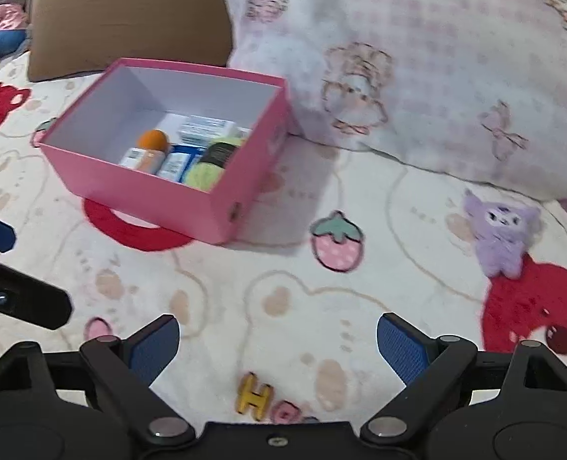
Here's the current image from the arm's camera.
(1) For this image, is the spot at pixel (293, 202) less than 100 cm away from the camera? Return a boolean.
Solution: true
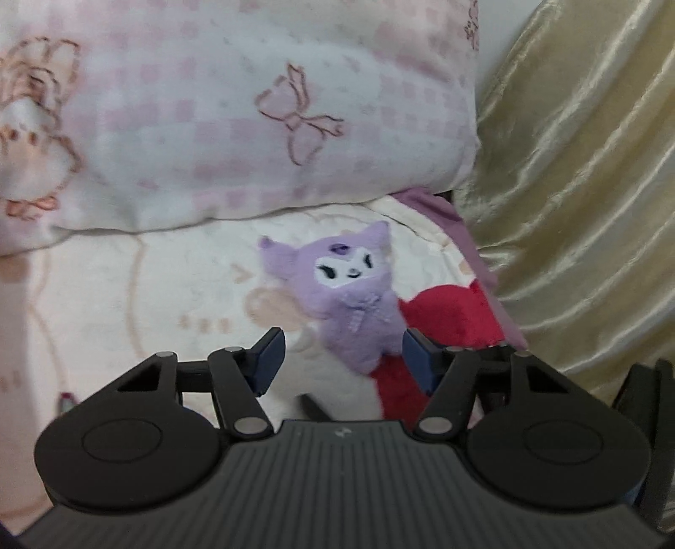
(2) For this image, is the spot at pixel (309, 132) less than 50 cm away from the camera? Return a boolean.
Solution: true
